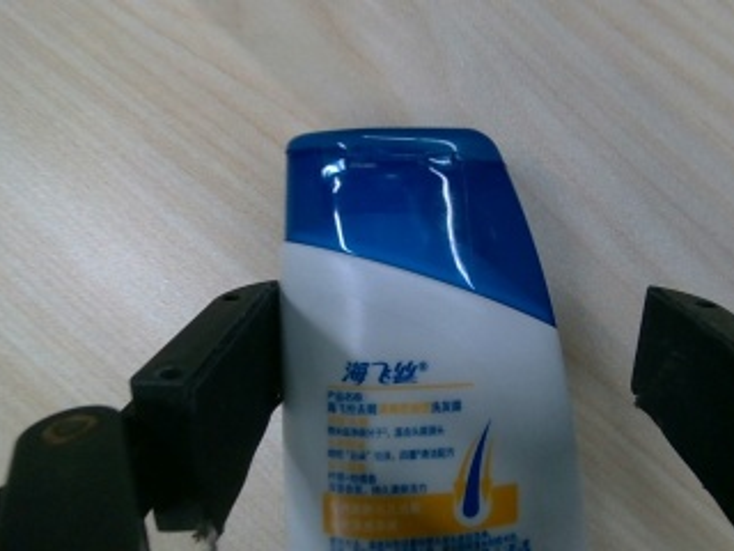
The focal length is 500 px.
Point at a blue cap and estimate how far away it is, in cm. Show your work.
Pixel: (402, 200)
Endpoints: (290, 156), (528, 232)
Size in pixels = √((528 - 290)² + (232 - 156)²) = 250 px
Actual size ≈ 4.6 cm
Depth = focal length · actual size / size in pixels = 500 · 4.6 / 250 = 9.2 cm
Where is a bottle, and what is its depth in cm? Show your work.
Pixel: (430, 414)
Endpoints: (285, 342), (556, 338)
Size in pixels = √((556 - 285)² + (342 - 338)²) = 271 px
Actual size ≈ 4.9 cm
Depth = focal length · actual size / size in pixels = 500 · 4.9 / 271 = 9.0 cm
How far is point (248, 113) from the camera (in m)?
0.12
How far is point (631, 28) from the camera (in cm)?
11.9
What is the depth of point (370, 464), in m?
0.09
